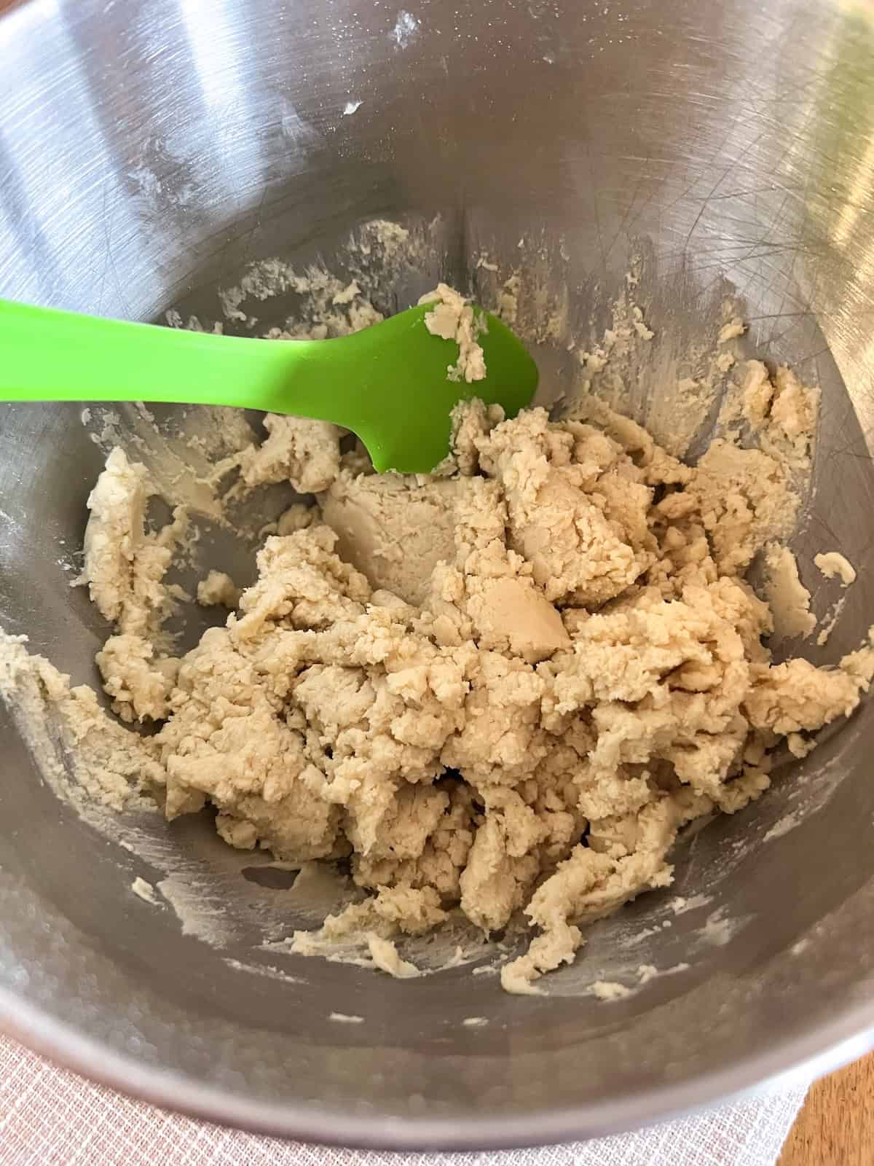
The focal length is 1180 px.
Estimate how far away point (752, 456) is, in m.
0.379
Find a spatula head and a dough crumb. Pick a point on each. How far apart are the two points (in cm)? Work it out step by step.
Spatula head: pixel (429, 388), depth: about 39.0 cm
Dough crumb: pixel (457, 330), depth: about 38.5 cm
Difference in the image plane: about 2.0 cm
Depth difference = 39.0 - 38.5 = 0.5 cm
Distance = sqrt(difference in the image plane^2 + depth difference^2) = sqrt(2.0^2 + 0.5^2) = 2.1 cm
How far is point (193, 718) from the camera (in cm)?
35.7
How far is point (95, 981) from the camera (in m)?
0.292
